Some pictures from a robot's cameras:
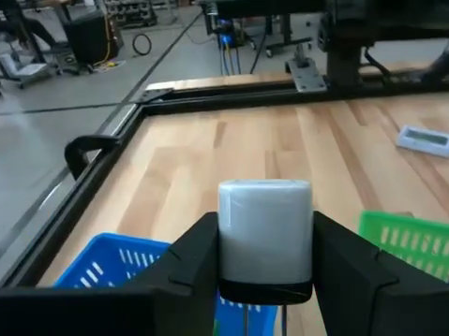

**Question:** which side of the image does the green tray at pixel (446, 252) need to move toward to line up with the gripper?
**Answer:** left

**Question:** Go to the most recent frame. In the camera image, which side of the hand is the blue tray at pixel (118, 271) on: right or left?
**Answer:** left

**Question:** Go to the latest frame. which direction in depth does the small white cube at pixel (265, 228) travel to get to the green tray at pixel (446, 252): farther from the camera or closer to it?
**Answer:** farther

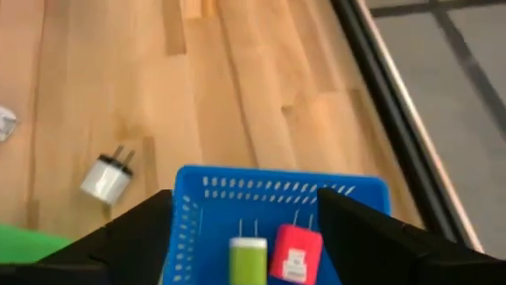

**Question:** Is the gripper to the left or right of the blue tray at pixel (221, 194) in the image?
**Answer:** right

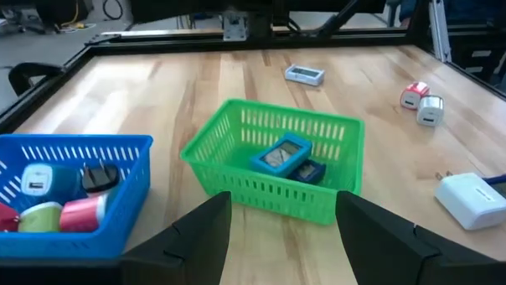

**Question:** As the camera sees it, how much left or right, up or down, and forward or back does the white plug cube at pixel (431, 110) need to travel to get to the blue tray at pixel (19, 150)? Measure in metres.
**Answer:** left: 0.461, down: 0.054 and back: 0.093

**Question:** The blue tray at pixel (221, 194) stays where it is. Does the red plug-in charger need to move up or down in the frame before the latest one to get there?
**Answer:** up

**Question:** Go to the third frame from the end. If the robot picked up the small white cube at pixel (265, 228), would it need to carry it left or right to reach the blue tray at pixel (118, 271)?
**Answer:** left

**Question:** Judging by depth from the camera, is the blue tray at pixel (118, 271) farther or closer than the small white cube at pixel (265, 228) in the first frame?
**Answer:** farther

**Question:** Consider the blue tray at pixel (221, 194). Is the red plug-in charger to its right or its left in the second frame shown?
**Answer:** right

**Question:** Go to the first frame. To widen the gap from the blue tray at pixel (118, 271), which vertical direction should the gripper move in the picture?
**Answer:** up

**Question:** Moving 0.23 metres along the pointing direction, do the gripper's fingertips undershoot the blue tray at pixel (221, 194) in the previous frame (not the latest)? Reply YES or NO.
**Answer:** NO

